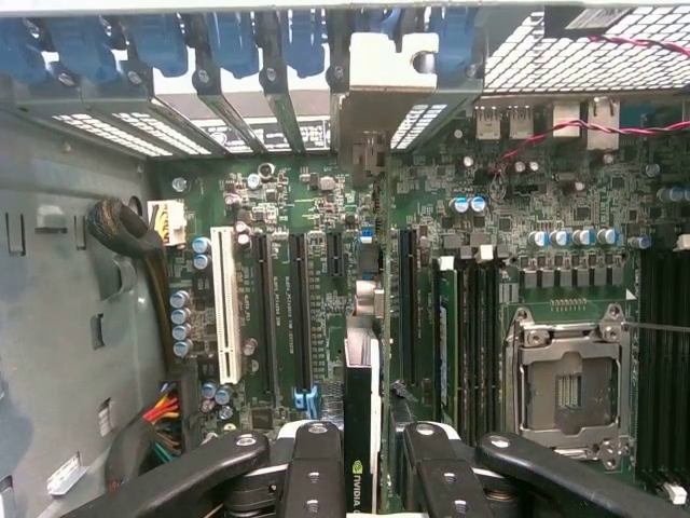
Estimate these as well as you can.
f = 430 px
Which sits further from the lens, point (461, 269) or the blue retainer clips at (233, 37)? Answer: point (461, 269)
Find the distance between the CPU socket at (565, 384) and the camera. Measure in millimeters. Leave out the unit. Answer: 250
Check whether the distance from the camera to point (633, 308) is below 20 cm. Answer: no
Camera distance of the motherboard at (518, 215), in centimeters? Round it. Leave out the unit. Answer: 24
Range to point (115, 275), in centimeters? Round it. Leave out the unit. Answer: 20
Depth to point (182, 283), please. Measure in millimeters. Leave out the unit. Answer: 239
